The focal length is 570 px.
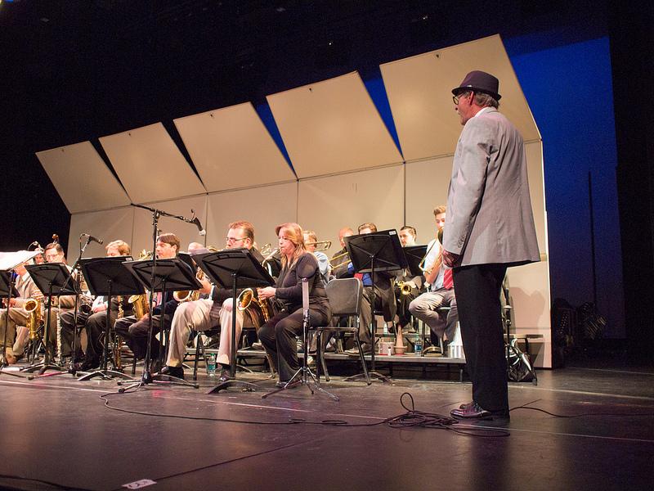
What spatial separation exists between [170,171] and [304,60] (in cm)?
327

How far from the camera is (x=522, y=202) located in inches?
118

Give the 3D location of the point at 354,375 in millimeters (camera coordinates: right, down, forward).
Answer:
(290, 1372, 6031)

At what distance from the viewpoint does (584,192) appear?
28.7 ft

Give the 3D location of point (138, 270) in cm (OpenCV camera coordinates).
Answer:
(-162, 21, 489)

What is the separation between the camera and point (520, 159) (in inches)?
120

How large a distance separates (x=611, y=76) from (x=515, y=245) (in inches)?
274

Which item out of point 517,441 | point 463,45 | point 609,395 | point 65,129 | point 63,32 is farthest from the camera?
point 65,129

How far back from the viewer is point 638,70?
8469 millimetres

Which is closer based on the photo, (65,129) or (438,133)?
(438,133)

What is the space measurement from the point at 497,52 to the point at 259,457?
19.6 feet

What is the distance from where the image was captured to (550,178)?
8992 millimetres

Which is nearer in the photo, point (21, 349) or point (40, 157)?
point (21, 349)

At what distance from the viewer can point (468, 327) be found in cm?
294

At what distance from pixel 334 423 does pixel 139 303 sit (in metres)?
3.68

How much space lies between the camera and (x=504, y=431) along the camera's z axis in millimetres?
2602

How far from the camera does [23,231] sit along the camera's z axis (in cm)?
1114

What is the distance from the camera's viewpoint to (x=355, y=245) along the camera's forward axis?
5.40 m

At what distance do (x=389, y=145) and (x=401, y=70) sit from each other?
3.57 feet

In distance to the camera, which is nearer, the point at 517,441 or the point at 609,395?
the point at 517,441

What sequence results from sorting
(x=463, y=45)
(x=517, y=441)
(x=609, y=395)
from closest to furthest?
(x=517, y=441), (x=609, y=395), (x=463, y=45)

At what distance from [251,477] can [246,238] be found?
3973mm

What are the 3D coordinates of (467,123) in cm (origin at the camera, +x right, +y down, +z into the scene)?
(77, -67, 314)
